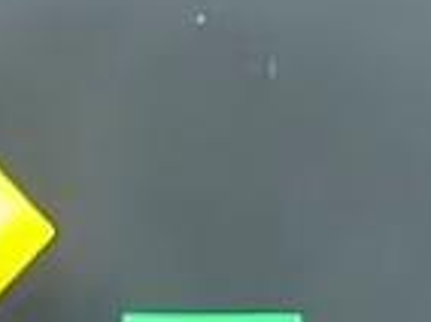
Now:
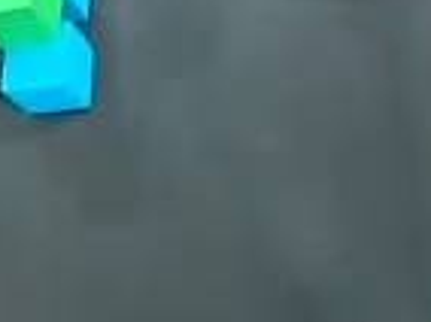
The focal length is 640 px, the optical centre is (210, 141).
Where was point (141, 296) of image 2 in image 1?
out of view
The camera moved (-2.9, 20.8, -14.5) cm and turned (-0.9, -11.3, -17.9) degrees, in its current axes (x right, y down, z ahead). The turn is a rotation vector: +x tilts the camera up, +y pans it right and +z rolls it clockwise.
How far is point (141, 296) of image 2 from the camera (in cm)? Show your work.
Match in image 1: out of view, so can't triangulate
Depth: about 25.4 cm
